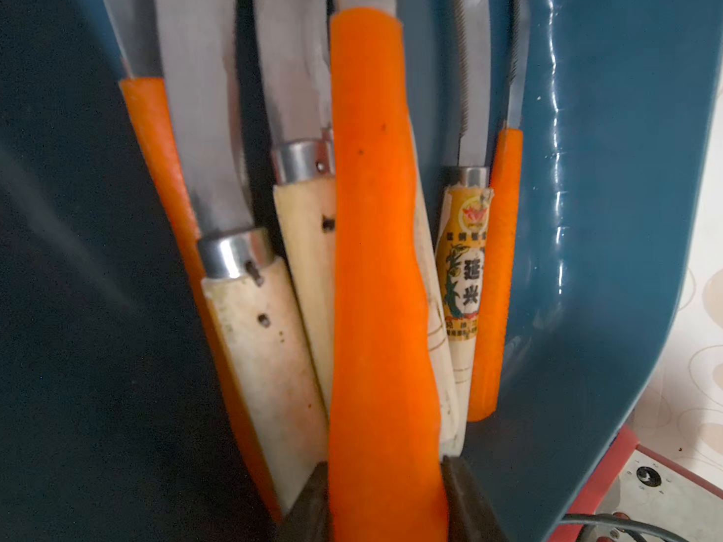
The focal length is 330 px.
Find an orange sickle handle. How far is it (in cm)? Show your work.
Location: (507, 164)
Edges: (482, 418), (510, 129)
Span in pixels = sqrt((510 - 482)**2 + (418 - 129)**2) = 290 px
Real span ~ 14.1 cm
Depth = focal length * real span / span in pixels = 330 * 14.1 / 290 = 16.0 cm
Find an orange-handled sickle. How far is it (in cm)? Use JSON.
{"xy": [145, 92], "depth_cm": 7.5}
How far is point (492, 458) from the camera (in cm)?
18.0
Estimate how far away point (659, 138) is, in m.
0.157
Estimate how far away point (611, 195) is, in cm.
18.3
